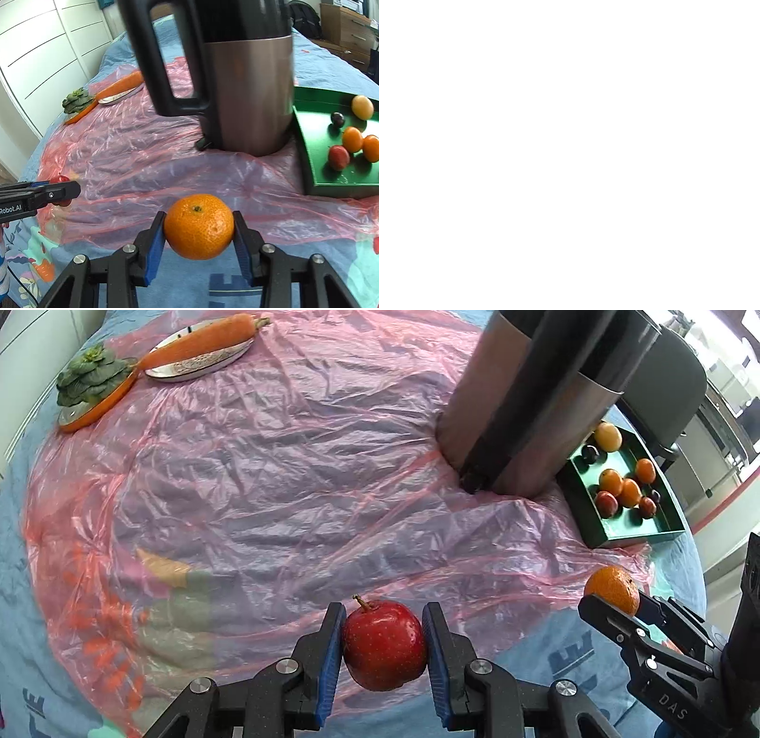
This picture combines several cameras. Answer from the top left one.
Let me know the depth of the jug at <248, 94>.
170 millimetres
camera to point <54, 154> distance pls
386 millimetres
depth from camera for point <159, 234>
95 millimetres
What is the distance between the camera and point <194, 99>?
193 millimetres
Could you estimate how far point <112, 101> is from the camera?
479 millimetres
Please estimate how far point <194, 99> lies from the jug at <248, 94>.
61 millimetres
